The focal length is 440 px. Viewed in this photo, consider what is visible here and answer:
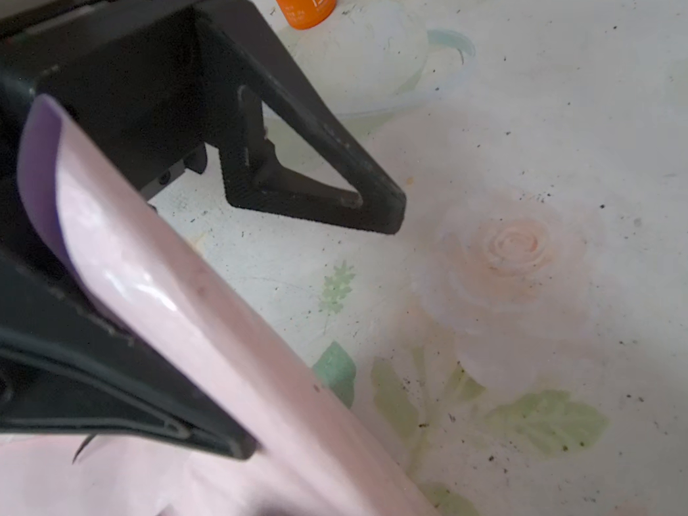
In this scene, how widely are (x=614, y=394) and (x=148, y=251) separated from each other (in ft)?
0.65

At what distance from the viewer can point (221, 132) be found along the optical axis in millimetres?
163

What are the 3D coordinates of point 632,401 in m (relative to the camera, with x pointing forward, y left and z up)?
(0.181, -0.130, -0.061)

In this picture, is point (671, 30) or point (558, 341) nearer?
point (558, 341)

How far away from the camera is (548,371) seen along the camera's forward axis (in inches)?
7.98

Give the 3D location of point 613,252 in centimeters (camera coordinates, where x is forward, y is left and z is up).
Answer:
(21.6, -14.1, 0.2)

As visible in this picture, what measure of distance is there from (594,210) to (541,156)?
4.9 cm

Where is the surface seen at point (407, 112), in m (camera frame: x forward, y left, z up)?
(0.332, -0.049, 0.099)

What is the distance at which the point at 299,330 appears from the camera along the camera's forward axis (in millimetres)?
279

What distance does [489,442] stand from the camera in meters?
0.20

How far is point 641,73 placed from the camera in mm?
262

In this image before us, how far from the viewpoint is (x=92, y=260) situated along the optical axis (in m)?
0.09

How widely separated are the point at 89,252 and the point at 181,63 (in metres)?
0.08

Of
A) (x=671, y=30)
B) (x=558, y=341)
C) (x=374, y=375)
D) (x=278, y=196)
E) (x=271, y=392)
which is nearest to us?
(x=271, y=392)

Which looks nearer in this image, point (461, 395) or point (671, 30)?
point (461, 395)

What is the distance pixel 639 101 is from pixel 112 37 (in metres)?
0.27

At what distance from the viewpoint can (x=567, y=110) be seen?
272 mm

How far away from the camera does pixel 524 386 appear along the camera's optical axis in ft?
0.67

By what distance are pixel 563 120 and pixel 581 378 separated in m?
0.15

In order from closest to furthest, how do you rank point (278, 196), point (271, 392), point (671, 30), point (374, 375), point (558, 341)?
1. point (271, 392)
2. point (278, 196)
3. point (558, 341)
4. point (374, 375)
5. point (671, 30)

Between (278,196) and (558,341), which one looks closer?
(278,196)

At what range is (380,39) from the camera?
1.278 ft

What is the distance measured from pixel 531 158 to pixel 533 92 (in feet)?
0.18
